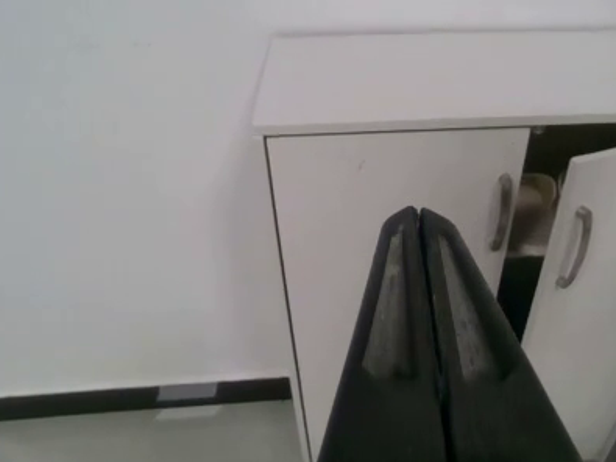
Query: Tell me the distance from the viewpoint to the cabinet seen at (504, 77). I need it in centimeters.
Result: approx. 54.5 cm
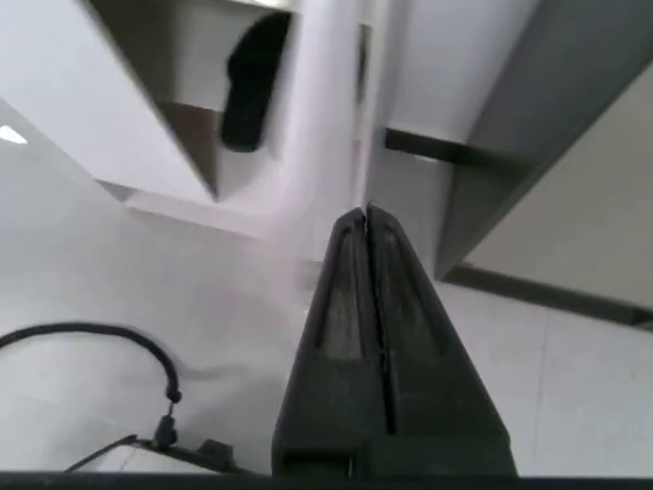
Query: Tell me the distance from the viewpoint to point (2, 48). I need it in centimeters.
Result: approx. 54.3 cm
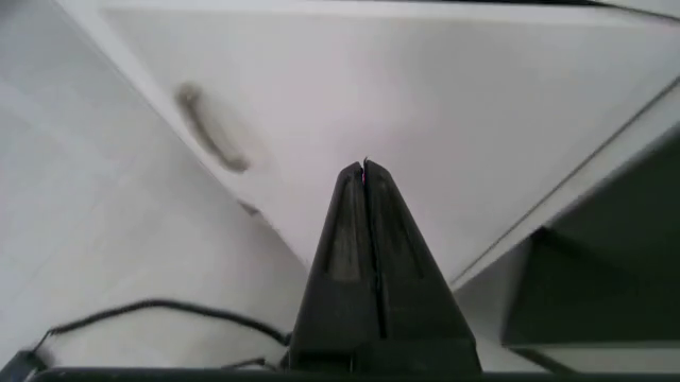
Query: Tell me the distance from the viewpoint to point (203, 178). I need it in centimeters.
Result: approx. 108.2 cm
